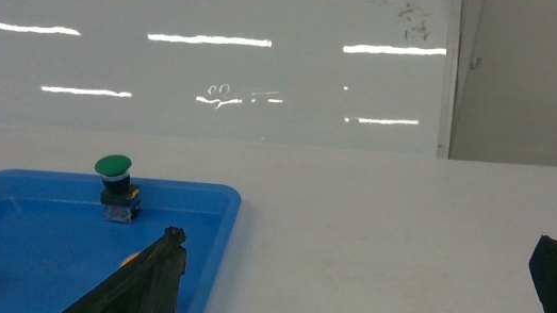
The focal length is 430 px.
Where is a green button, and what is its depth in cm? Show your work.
Location: (113, 164)
Edges: (95, 165), (130, 165)
Apparent size = 130 - 95 = 35 px
Actual size ≈ 3.9 cm
Depth = focal length × actual size / apparent size = 430 × 3.9 / 35 = 47.9 cm
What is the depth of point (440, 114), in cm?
69.8
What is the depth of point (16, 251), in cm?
45.9
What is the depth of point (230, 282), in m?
0.441
